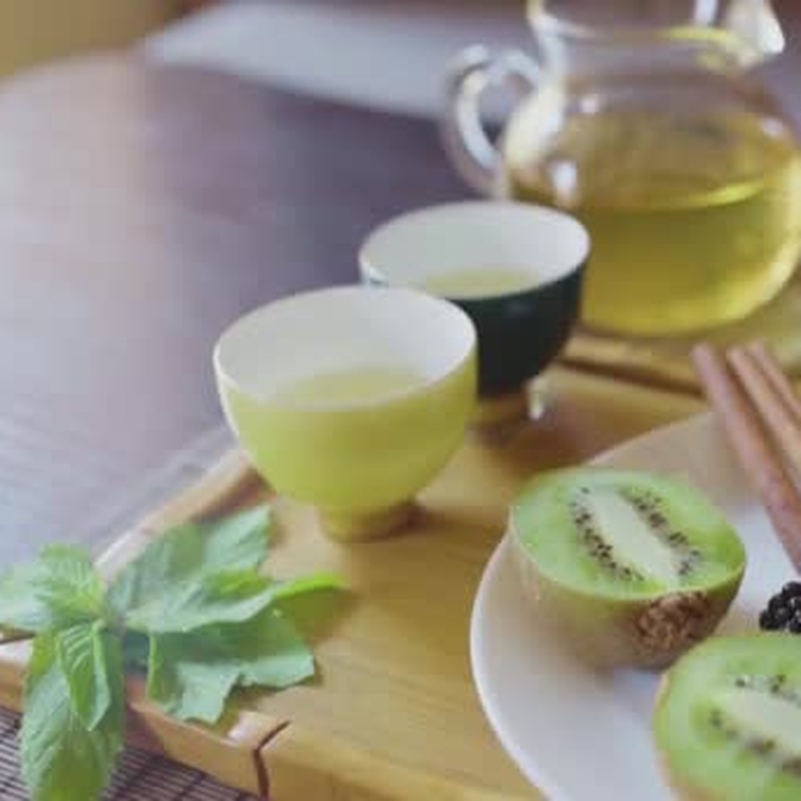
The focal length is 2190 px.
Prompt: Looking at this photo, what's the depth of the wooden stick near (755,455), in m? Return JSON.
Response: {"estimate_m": 0.568}

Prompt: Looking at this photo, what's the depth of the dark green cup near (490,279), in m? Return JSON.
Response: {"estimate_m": 0.618}

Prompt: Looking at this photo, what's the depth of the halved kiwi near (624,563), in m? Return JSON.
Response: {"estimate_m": 0.509}

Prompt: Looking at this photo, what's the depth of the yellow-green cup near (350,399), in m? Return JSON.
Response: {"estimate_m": 0.551}

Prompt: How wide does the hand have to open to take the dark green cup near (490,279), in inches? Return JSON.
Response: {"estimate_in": 2.3}

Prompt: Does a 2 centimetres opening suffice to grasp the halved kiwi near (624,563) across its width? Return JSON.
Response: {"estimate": false}

